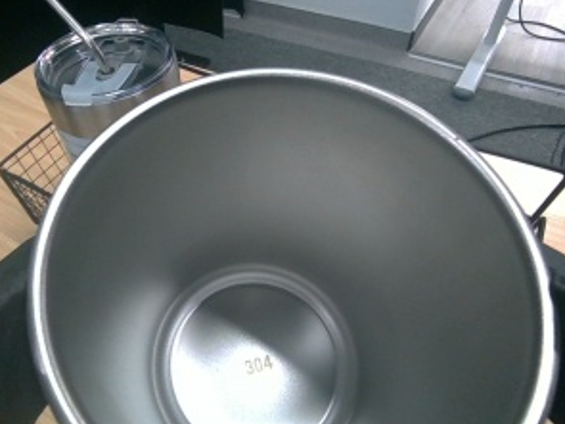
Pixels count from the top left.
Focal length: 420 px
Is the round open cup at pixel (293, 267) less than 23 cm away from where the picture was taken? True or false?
True.
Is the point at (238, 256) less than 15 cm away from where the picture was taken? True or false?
True.
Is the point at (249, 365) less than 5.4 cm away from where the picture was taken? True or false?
False.
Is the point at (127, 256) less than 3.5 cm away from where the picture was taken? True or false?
False.
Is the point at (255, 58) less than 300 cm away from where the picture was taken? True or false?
True.
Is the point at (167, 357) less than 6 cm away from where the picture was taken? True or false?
False.
